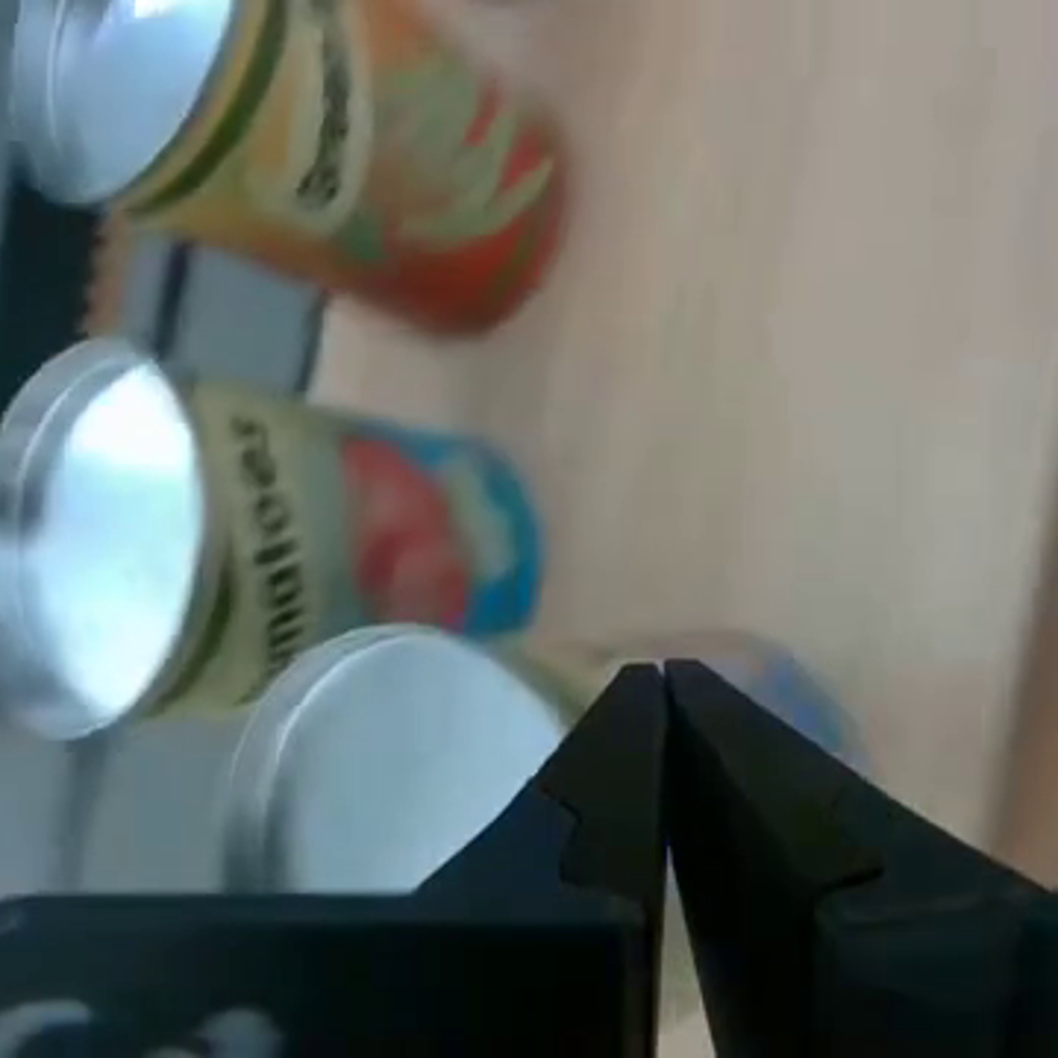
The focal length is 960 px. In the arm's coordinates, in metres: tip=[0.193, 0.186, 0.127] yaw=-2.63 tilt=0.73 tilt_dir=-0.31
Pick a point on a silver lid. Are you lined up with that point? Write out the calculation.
Silver lid: at (83, 533)
Spot straight below the gripper: (875, 699)
Offset right in the picture ≈ -0.110 m
Offset up in the picture ≈ 0.030 m
Picture right, in the arm's axes = (cos(yaw), sin(yaw)) = (cos(-2.63), sin(-2.63)) = (-0.872, -0.490)
Picture up, in the arm's axes = (-sin(yaw), cos(yaw)) = (0.490, -0.872)
Move = offset right * picture right + offset up * picture up = -0.110 * (-0.872, -0.490) + 0.030 * (0.490, -0.872) = (0.111, 0.028) m
Goal = tip + move = (0.193, 0.186) + (0.111, 0.028) = (0.304, 0.214) m
Length of the move = sqrt(0.111^2 + 0.028^2) = 0.114 m
Lined up (within 0.02 m)? 0.114 >= 0.02, so no
